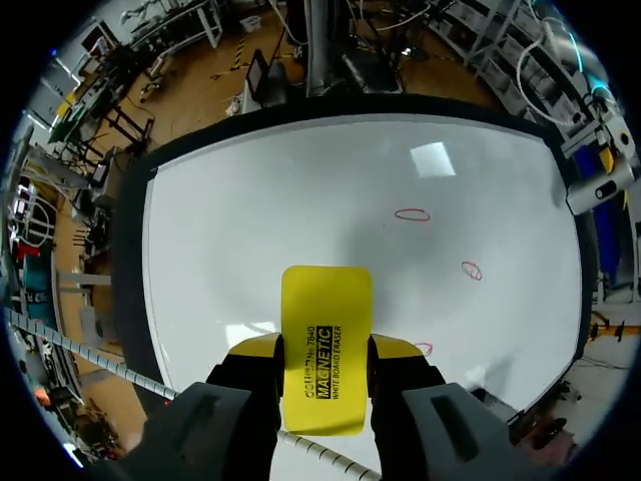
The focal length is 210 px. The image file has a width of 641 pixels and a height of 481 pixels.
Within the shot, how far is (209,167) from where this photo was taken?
250 mm

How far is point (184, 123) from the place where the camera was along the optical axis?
116.7 cm

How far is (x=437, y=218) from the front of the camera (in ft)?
0.763

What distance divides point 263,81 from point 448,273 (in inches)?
39.13

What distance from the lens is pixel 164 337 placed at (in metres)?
0.213

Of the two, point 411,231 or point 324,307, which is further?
point 411,231

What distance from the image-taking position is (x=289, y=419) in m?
0.083

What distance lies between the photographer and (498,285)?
0.217 m

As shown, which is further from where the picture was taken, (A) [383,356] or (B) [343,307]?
(B) [343,307]

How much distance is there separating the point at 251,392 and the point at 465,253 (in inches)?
10.49

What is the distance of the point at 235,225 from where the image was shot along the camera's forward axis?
235 millimetres

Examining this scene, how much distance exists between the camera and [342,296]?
10.1cm

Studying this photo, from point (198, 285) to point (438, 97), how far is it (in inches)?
18.95

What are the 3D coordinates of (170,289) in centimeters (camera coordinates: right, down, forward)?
(-20.8, 5.8, 22.4)

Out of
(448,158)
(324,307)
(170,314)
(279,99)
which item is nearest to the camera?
(324,307)

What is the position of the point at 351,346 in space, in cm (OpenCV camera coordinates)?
(1.2, 4.9, 9.3)

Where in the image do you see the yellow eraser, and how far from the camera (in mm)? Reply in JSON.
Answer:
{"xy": [326, 332], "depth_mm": 96}

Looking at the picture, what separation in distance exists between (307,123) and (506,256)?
341 millimetres
